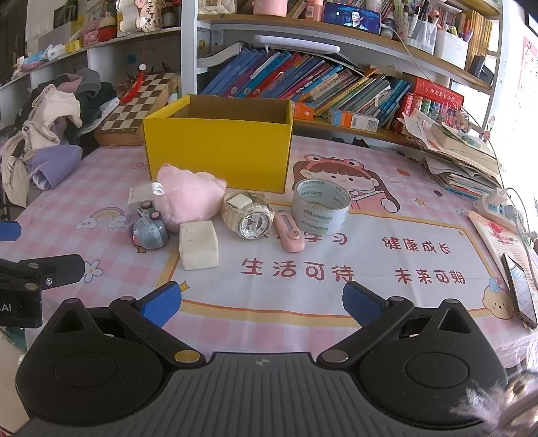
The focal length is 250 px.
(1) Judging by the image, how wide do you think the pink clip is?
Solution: Close to 2.7 cm.
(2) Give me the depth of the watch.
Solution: 29.8 cm from the camera.
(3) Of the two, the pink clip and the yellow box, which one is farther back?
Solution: My answer is the yellow box.
